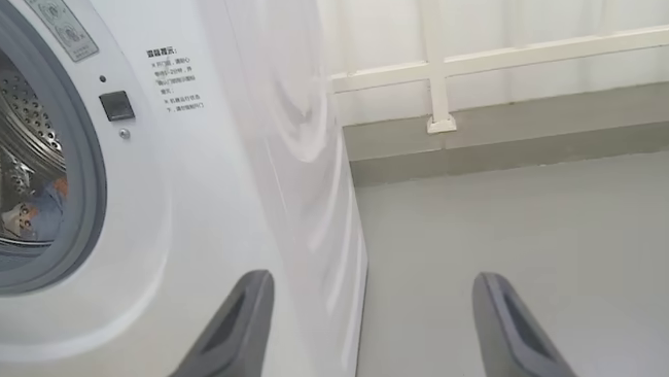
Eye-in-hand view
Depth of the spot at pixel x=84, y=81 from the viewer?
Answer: ~0.415 metres
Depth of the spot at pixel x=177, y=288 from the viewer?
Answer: ~0.472 metres
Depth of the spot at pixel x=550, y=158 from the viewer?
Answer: ~1.207 metres
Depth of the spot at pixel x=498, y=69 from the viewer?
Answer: ~1.293 metres
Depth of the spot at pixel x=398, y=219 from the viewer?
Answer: ~1.120 metres
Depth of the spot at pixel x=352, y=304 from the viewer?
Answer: ~0.760 metres
